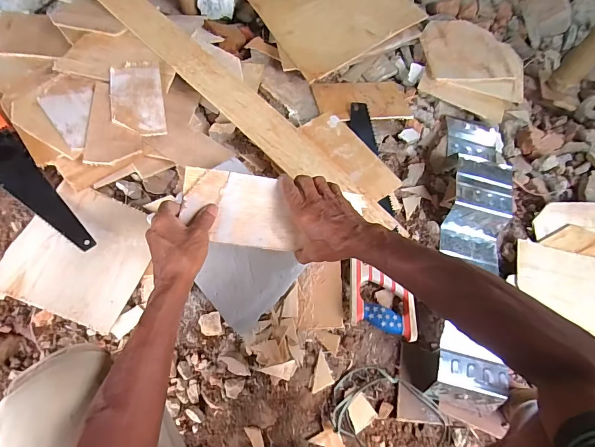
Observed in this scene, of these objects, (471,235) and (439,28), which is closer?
(471,235)

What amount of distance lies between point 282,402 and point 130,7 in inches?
38.45

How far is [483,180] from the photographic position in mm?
729

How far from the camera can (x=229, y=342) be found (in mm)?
656

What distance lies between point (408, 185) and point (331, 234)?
0.39 m

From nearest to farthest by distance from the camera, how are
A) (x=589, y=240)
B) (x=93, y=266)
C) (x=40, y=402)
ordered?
1. (x=40, y=402)
2. (x=93, y=266)
3. (x=589, y=240)

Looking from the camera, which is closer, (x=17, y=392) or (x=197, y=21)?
(x=17, y=392)

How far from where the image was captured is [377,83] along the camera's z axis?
914 millimetres

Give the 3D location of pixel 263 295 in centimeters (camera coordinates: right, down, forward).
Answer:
(-5.4, 11.5, 56.9)

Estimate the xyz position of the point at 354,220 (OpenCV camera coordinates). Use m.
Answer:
(0.074, -0.004, 0.466)

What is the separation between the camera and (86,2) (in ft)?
2.93

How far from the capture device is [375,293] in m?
0.68

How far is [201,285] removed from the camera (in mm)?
578

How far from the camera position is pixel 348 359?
25.44 inches

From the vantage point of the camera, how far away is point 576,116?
38.13 inches

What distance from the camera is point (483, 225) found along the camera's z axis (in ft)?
2.34

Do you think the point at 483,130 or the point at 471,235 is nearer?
the point at 471,235

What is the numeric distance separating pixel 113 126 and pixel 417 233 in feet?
2.10

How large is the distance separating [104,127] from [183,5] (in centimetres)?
61.3

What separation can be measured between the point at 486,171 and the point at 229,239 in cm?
54.8

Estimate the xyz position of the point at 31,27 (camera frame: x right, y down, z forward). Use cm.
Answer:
(-67.0, -49.4, 90.1)

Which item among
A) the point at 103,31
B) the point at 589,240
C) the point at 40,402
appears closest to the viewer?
the point at 40,402

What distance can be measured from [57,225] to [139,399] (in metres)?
0.46
